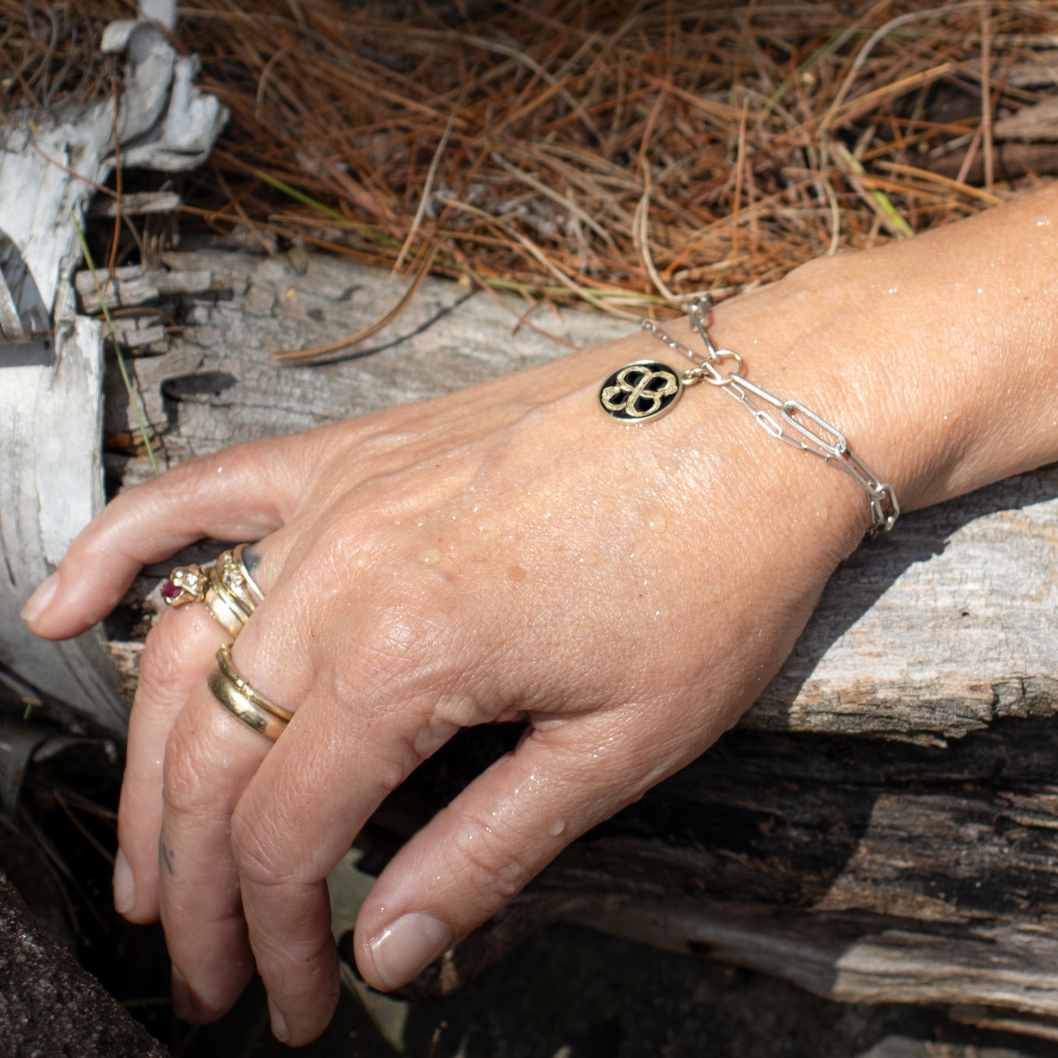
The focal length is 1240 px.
ok so the silver bracelet and the green grass blade at (117, 347), which one is further away from the camera in this shot
It would be the green grass blade.
Say the depth of the stacked gold ring at (218, 589). Give it in cm.
Looks like 24.8 cm.
How far is the spot at (438, 458) from me, looking through this camera in cm?
I'd say 23.9 cm.
Estimate depth: the round charm at (640, 391). Give it in cm.
Approximately 23.6 cm.
Depth to the spot at (582, 433), please. Give it in cm.
23.3 cm.
